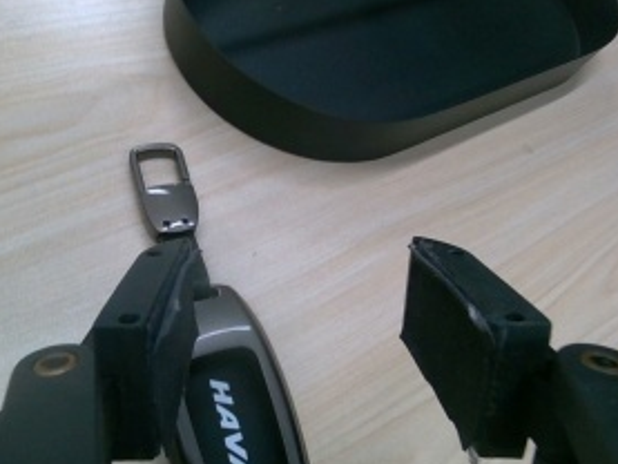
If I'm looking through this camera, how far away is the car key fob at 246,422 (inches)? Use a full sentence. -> The car key fob at 246,422 appears at a camera distance of 5.3 inches.
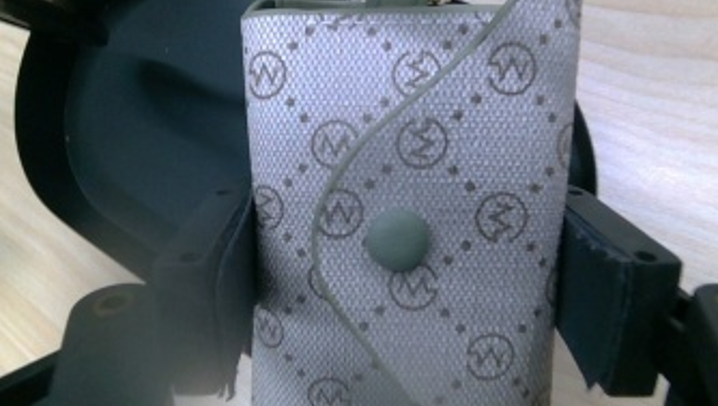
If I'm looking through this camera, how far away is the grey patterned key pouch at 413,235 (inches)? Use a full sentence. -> The grey patterned key pouch at 413,235 appears at a camera distance of 3.0 inches.
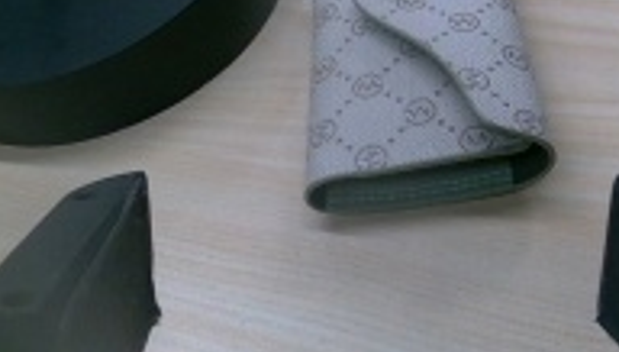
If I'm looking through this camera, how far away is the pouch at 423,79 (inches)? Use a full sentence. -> The pouch at 423,79 appears at a camera distance of 7.5 inches.
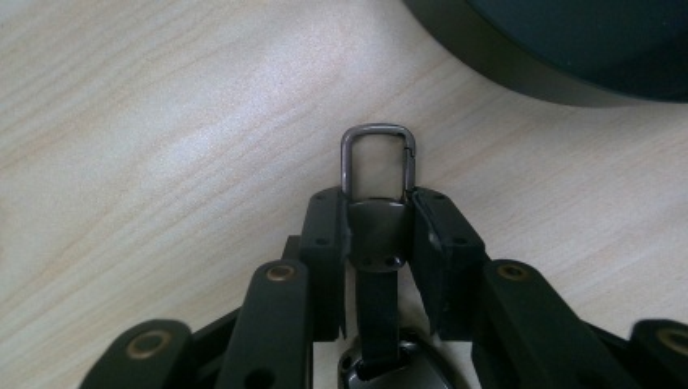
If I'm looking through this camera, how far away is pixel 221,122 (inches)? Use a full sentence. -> Pixel 221,122 appears at a camera distance of 4.1 inches.
